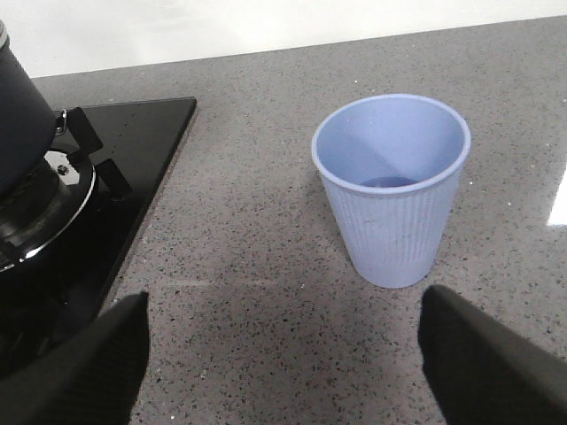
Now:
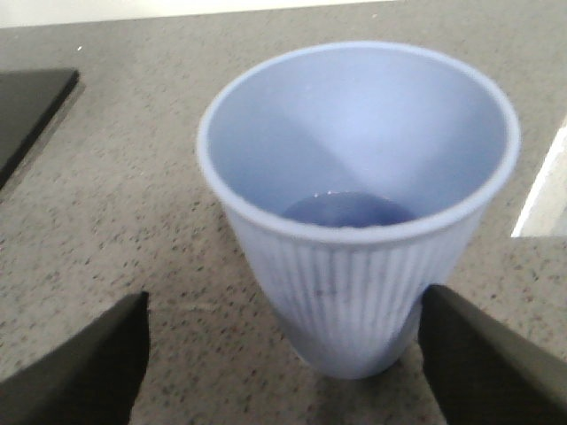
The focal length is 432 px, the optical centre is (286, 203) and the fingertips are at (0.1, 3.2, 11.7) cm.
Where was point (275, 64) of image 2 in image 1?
[350, 106]
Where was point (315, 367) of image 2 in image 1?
[373, 276]
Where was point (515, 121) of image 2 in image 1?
[468, 131]
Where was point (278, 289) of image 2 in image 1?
[346, 221]
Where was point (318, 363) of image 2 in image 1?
[371, 274]
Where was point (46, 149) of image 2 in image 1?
[183, 154]
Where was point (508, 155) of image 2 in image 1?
[465, 148]
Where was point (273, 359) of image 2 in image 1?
[347, 273]
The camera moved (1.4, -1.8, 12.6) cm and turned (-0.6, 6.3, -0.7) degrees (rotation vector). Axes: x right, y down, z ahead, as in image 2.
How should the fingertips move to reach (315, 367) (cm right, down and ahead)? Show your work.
Match in image 1: (373, 276)
Lens distortion: small
Corrected for the turn = (373, 276) rotated by (0.6, -6.3, 0.7) degrees = (323, 271)
Shift in y = 271 - 367 = -96 px
Pixels from centre = 271 - 203 = 68 px
Depth = (focal length * move down - pixels from centre * move ahead) / shift = (432 * (-1.8) - 68 * 12.6) / (-96) = (-777.6 - 856.8) / (-96) = -1634.4 / (-96) = 17.0 cm
Right of the camera = (x - centre x) * depth / focal length = (315 - 286) * 17.0 / 432 = 1.1 cm
Down from the camera = (y - centre y) * depth / focal length = (367 - 203) * 17.0 / 432 = 6.5 cm
Offset = (right, down, depth) - fingertips = (1.1, 6.5, 17.0) - (0.1, 3.2, 11.7) = (1.0, 3.3, 5.3) cm
Between the fingers? no
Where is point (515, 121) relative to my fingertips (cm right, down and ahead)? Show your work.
Match in image 1: (468, 131)
Lens distortion: small
Corrected for the turn = (468, 131) rotated by (0.6, -6.3, 0.7) degrees = (415, 131)
Shift in x = 415 - 515 = -100 px
Pixels from centre = 415 - 286 = 129 px
Depth = (focal length * move right - pixels from centre * move ahead) / shift = (432 * 1.4 - 129 * 12.6) / (-100) = (604.8 - 1625.4) / (-100) = -1020.6 / (-100) = 10.2 cm
Right of the camera = (x - centre x) * depth / focal length = (515 - 286) * 10.2 / 432 = 5.4 cm
Down from the camera = (y - centre y) * depth / focal length = (121 - 203) * 10.2 / 432 = -1.9 cm
Offset = (right, down, depth) - fingertips = (5.4, -1.9, 10.2) - (0.1, 3.2, 11.7) = (5.3, -5.1, -1.5) cm
Between the fingers? no
